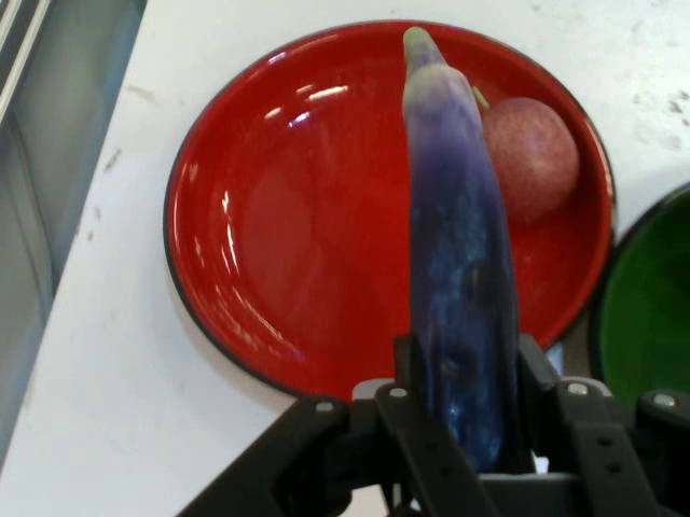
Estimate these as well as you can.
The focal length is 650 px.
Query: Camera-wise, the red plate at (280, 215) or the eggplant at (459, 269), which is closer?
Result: the eggplant
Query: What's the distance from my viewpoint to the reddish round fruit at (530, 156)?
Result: about 13.0 in
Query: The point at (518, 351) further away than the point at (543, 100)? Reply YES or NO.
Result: NO
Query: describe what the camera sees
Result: A black gripper holds a long eggplant over a plate with a round fruit on it, with another dish beside it on a table.
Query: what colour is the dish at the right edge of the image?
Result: It's green with a dark rim.
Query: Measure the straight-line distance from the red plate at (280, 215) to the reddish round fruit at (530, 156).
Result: about 5.8 in
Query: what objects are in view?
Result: An eggplant, a round fruit, two dishes, a table and the gripper.
